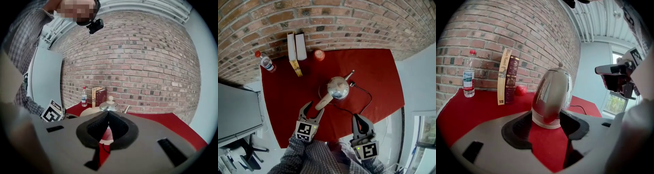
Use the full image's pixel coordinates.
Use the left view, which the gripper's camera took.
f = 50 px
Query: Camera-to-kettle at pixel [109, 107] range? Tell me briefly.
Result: Maybe 21.0 cm.
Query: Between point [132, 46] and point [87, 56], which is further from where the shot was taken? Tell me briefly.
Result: Point [87, 56], by depth.
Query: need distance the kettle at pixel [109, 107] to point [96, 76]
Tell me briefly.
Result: 43.5 cm
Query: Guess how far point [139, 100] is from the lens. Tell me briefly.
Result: 46.0 cm.
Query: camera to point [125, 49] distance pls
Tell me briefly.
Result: Estimated at 46.2 cm.
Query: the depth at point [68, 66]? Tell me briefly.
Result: Point [68, 66] sits about 72.0 cm away.
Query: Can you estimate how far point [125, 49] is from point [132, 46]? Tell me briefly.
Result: Roughly 8.8 cm in a straight line.
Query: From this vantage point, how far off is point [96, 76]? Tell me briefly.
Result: Roughly 57.4 cm.
